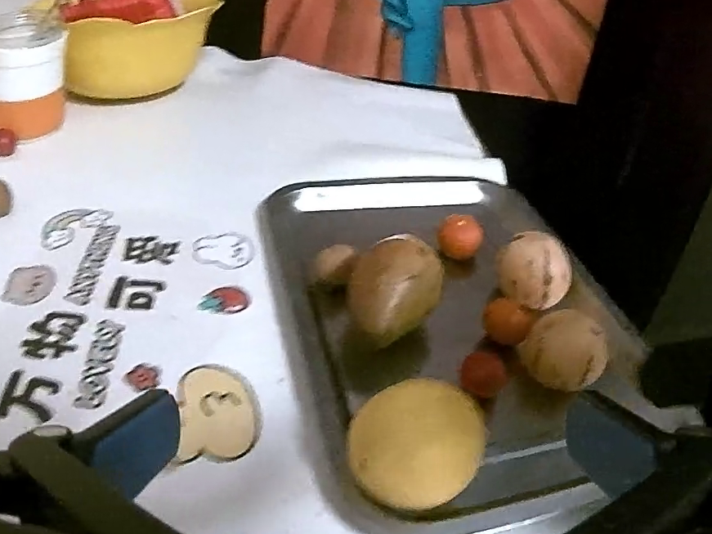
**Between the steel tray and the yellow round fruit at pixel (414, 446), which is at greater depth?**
The steel tray.

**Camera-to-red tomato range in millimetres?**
~316 millimeters.

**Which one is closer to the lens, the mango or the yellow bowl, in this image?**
The mango.

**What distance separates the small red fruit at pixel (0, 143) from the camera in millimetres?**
~456 millimeters.

